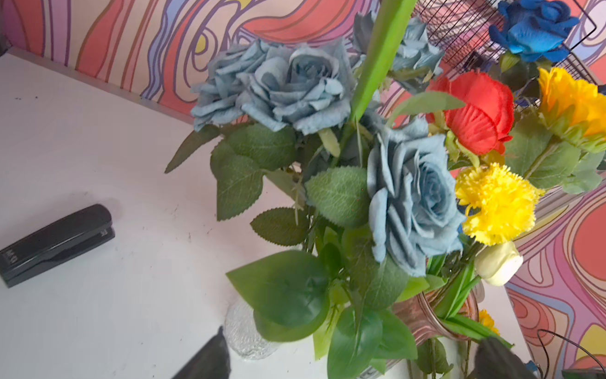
the spot at pixel (482, 10) minus the spot at pixel (267, 174) depth: 8.8 in
the spot at pixel (232, 355) depth beyond the spot at pixel (307, 153): 8.7 in
estimated depth of the spot at pixel (260, 341): 15.5 in
estimated 3D distance, the spot at pixel (341, 342) to the spot at pixel (260, 341): 9.1 in
nearer to lens (the spot at pixel (28, 75) / the spot at pixel (341, 342)): the spot at pixel (341, 342)
